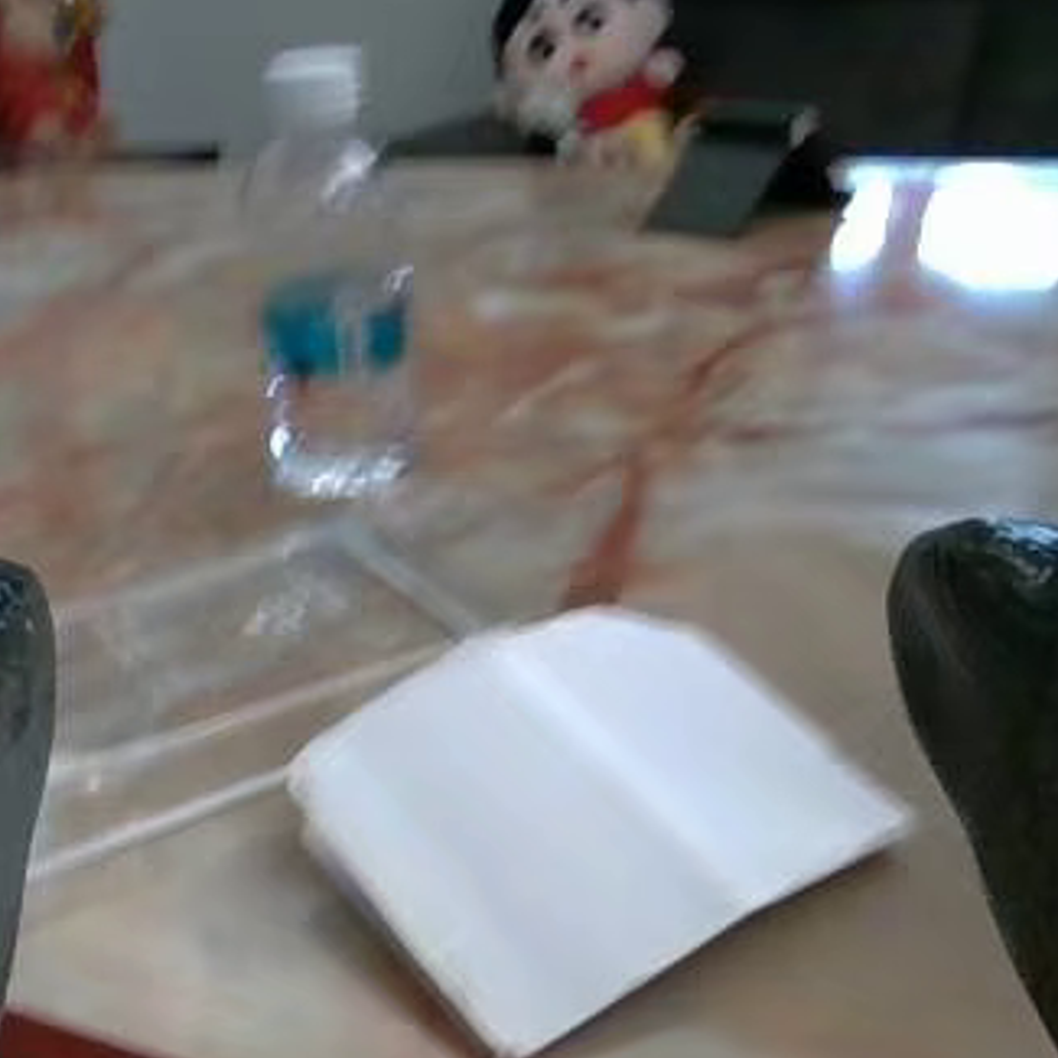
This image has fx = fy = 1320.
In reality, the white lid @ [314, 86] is 1.2 inches wide.
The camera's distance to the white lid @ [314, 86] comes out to 15.5 inches.
